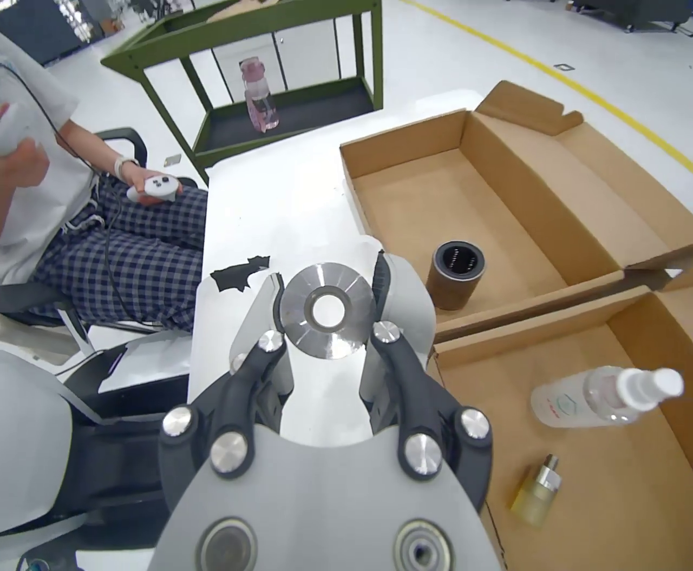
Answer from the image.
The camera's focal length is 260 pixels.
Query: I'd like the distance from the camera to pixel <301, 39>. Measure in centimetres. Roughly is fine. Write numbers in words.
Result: one hundred forty-six centimetres
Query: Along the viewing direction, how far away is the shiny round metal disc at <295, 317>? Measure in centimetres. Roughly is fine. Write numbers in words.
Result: eleven centimetres
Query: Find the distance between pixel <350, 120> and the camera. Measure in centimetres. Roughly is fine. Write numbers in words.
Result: fifty-five centimetres
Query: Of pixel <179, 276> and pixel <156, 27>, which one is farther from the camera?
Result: pixel <156, 27>
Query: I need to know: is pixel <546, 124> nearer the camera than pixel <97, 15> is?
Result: yes
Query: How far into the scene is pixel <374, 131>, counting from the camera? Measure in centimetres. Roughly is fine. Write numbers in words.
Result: fifty-one centimetres
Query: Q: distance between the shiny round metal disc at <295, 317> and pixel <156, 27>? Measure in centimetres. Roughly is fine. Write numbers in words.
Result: one hundred thirteen centimetres
